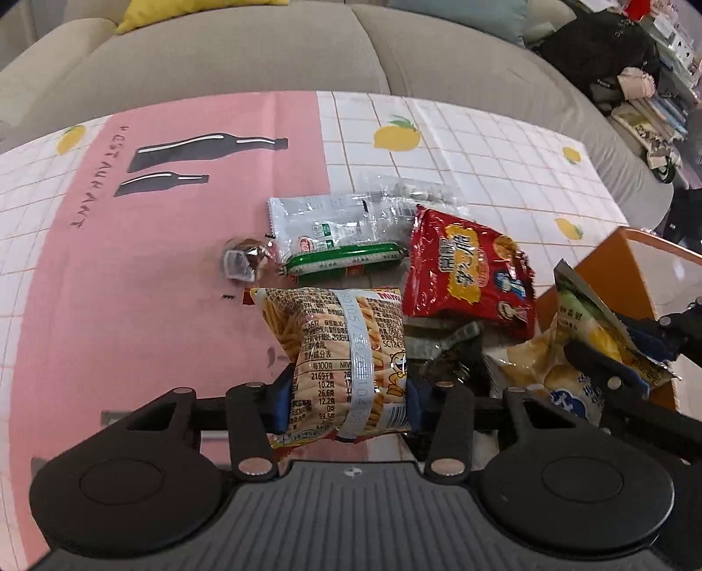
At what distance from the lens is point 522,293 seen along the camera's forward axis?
23.8 centimetres

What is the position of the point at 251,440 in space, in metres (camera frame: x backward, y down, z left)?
(-0.069, 0.035, 0.024)

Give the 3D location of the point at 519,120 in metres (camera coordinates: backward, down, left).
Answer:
(-0.447, -0.292, -0.283)

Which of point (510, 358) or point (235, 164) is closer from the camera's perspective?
point (510, 358)

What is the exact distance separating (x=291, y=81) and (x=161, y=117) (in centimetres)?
18.6

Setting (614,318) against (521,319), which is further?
(521,319)

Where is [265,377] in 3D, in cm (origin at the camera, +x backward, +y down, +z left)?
(-20.0, 5.4, 5.6)

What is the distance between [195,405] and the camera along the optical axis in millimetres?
85

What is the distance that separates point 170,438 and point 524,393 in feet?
0.325

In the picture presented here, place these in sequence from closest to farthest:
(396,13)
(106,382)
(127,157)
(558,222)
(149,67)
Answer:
(106,382) → (127,157) → (558,222) → (149,67) → (396,13)

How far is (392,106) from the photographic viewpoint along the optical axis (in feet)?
1.232

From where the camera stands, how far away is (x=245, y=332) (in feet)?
0.694

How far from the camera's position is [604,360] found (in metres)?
0.120

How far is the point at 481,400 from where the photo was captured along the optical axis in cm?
9.2

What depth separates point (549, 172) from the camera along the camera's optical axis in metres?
0.374

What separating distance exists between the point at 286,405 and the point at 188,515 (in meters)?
0.060

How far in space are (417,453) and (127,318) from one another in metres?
0.224

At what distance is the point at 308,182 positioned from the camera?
28.3 cm

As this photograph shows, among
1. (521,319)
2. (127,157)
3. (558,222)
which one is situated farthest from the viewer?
(558,222)

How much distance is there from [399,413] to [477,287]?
13.8 centimetres

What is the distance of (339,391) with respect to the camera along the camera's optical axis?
114 millimetres

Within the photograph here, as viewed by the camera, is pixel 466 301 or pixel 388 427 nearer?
pixel 388 427

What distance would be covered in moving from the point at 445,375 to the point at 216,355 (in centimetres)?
15.3
